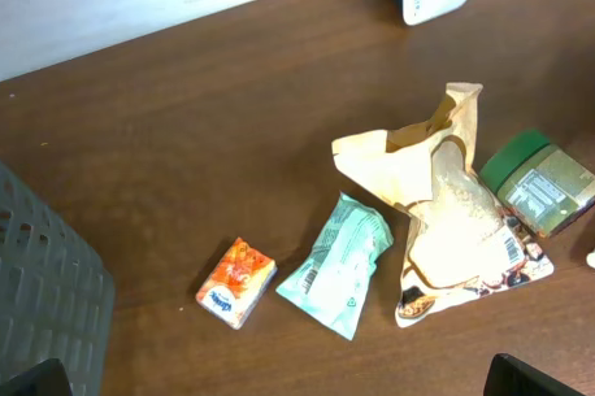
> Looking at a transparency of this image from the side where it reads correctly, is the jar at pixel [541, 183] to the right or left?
Right.
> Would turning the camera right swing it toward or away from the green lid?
Toward.
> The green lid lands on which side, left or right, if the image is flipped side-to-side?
Left.
